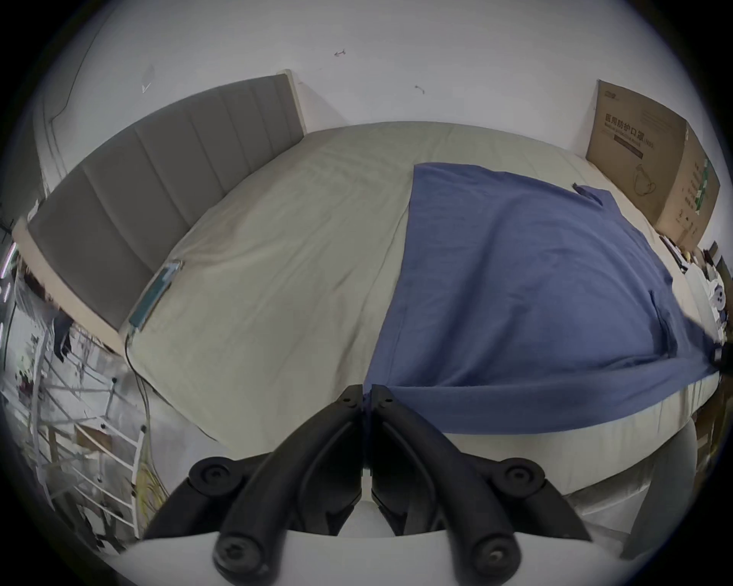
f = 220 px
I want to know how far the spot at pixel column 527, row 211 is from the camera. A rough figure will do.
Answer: Roughly 11 in from the viewpoint.
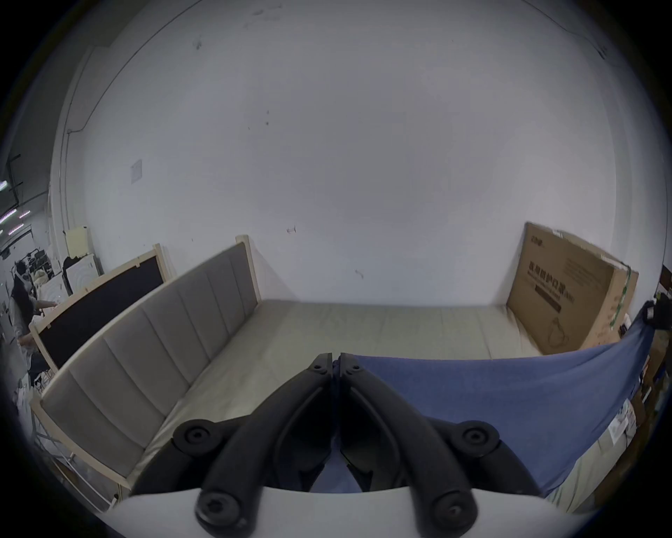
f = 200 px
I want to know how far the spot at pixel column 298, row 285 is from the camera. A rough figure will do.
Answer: Roughly 42 in from the viewpoint.
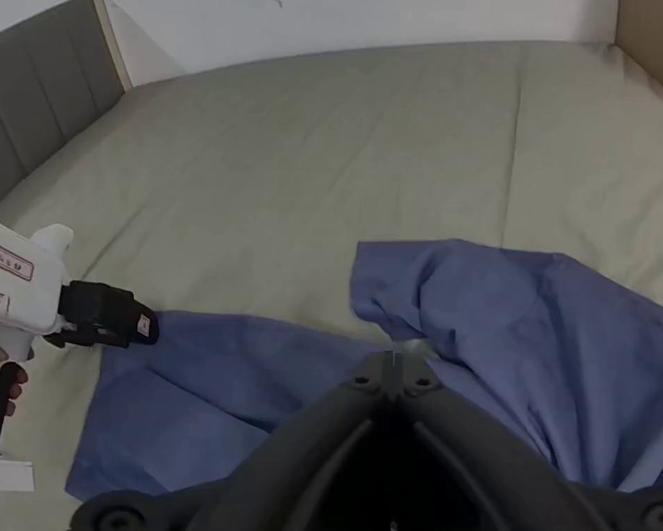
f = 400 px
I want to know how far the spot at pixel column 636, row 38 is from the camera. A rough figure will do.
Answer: Roughly 25 in from the viewpoint.
